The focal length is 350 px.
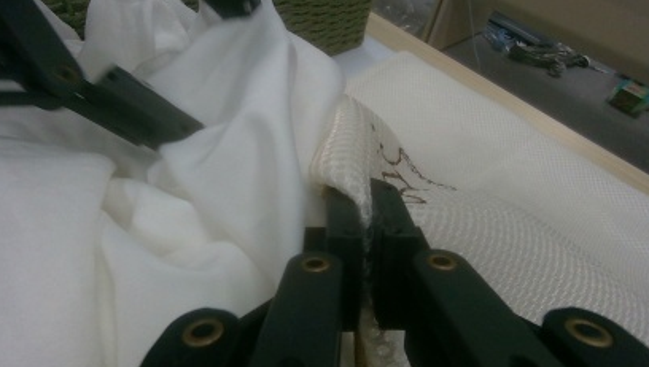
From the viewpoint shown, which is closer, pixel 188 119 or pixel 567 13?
pixel 188 119

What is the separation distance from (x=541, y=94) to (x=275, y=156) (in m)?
1.751

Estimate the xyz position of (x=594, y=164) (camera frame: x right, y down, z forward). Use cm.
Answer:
(25.6, -1.8, 32.3)

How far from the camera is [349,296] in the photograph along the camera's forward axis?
0.076 m

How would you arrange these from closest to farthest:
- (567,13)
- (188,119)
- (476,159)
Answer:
(188,119), (476,159), (567,13)

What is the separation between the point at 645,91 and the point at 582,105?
0.262 m

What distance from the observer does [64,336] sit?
0.108 m

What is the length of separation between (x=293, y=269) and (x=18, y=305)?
10.0 centimetres

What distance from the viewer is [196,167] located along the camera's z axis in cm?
13.2

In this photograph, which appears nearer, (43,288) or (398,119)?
(43,288)

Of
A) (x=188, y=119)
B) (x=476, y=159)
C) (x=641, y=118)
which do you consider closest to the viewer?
(x=188, y=119)

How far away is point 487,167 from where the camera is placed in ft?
0.999

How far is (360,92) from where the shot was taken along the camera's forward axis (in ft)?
1.153

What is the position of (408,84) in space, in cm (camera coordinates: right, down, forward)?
(8.9, -10.5, 36.7)

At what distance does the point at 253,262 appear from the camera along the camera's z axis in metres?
0.117

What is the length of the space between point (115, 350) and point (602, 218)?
13.54 inches

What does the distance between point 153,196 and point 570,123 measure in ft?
5.536

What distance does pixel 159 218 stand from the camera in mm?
138

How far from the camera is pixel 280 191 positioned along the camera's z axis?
0.355 ft

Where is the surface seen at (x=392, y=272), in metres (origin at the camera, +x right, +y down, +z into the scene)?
(0.015, 0.020, 0.077)

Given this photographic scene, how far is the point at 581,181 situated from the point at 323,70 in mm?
279

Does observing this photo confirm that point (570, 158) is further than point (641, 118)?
No

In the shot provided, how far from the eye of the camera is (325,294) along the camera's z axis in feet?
0.199
